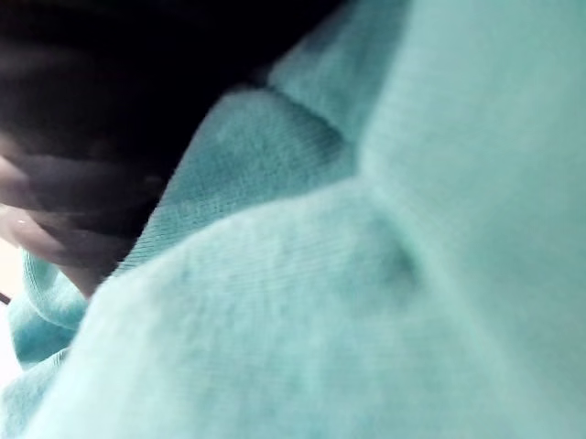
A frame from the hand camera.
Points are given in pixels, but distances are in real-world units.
Checking: how far is the spot at pixel (355, 399) from the spot at pixel (318, 313)?
approx 0.011 m
Less than 0.023 m between the lens and the spot at pixel (318, 313)? (yes/no)
no
Distance of the spot at pixel (19, 136) from the lens?
0.055 m or so.
Can you tell how far the spot at pixel (458, 286) is from the camera?
About 0.034 m.
How far from the camera would you say the spot at pixel (229, 255) is?
0.044 m from the camera.
